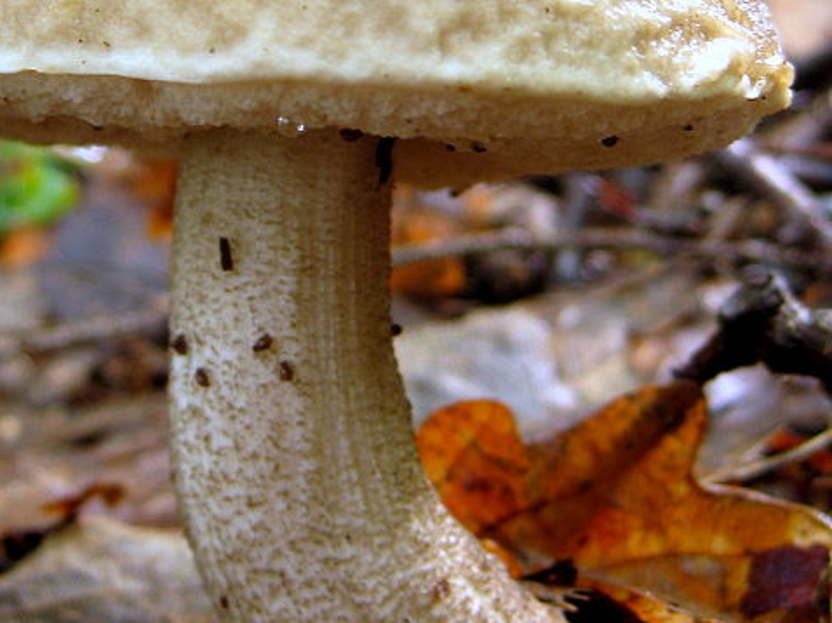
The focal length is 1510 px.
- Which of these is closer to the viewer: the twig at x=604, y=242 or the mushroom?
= mushroom
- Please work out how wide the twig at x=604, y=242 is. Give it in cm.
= 0.3
